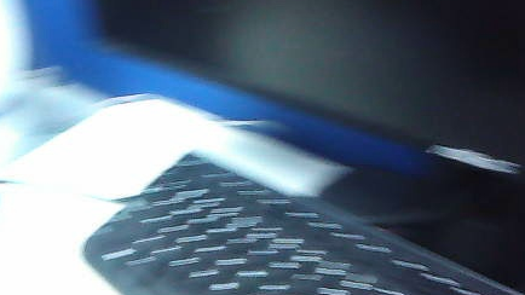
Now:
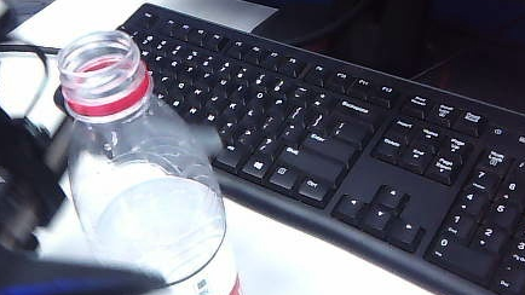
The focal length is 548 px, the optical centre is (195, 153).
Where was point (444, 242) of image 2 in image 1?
out of view
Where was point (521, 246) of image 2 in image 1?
out of view
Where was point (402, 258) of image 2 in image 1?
out of view
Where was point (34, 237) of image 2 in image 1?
out of view
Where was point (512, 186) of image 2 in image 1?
out of view
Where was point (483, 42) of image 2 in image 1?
out of view
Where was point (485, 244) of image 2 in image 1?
out of view
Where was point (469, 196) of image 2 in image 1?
out of view
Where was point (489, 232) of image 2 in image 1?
out of view
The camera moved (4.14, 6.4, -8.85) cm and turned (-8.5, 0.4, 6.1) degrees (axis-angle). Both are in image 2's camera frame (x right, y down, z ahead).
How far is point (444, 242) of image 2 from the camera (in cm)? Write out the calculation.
Same point in image 1: out of view, so can't triangulate
Depth ≈ 34.8 cm
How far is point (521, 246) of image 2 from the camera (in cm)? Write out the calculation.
Same point in image 1: out of view, so can't triangulate
Depth ≈ 33.5 cm
